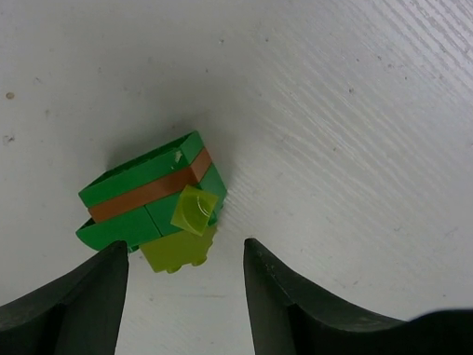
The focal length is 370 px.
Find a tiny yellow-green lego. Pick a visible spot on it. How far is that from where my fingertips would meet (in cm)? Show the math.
Where the fingertips would meet: at (185, 246), depth ≈ 14.9 cm
Tiny yellow-green lego: at (195, 206), depth ≈ 17.0 cm
Forward = object depth - fingertip depth = 17.0 - 14.9 = 2.1 cm
Right of the fingertips ≈ 0.4 cm
Down from the fingertips ≈ -1.6 cm
Total distance = sqrt(forward^2 + right^2 + down^2) = sqrt(2.1^2 + 0.4^2 + (-1.6)^2) = 2.7 cm
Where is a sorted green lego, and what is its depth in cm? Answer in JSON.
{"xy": [162, 161], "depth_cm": 17.2}
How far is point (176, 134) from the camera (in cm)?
19.7
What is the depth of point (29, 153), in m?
0.224
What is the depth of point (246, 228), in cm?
21.1
